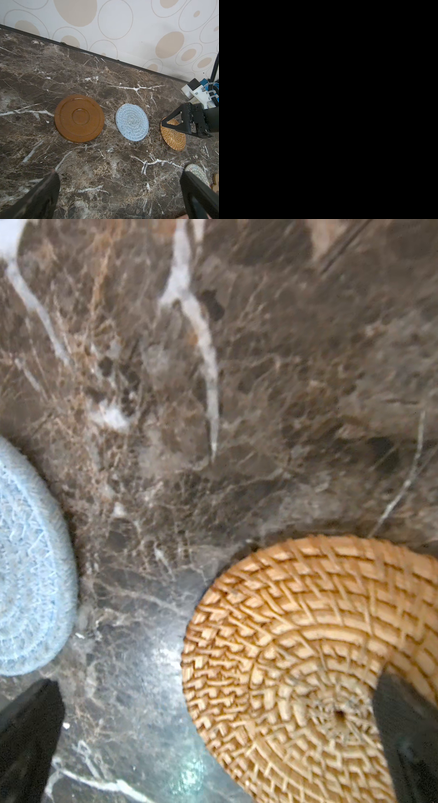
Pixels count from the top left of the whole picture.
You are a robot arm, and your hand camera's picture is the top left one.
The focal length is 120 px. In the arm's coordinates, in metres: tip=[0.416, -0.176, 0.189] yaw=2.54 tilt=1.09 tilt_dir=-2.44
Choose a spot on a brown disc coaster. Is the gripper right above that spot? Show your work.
Brown disc coaster: at (79, 118)
Where the gripper would land: (77, 186)
Offset right in the picture ≈ -0.019 m
Offset up in the picture ≈ 0.125 m
Picture right, in the arm's axes = (cos(yaw), sin(yaw)) = (cos(2.54), sin(2.54)) = (-0.824, 0.566)
Picture up, in the arm's axes = (-sin(yaw), cos(yaw)) = (-0.566, -0.824)
Move = offset right · picture right + offset up · picture up = -0.019 · (-0.824, 0.566) + 0.125 · (-0.566, -0.824) = (-0.055, -0.114) m
New position = tip + move = (0.416, -0.176) + (-0.055, -0.114) = (0.361, -0.290) m
Distance to move = √((-0.055)² + (-0.114)²) = 0.127 m
Lined up (within 0.02 m)? 0.127 ≥ 0.02, so no
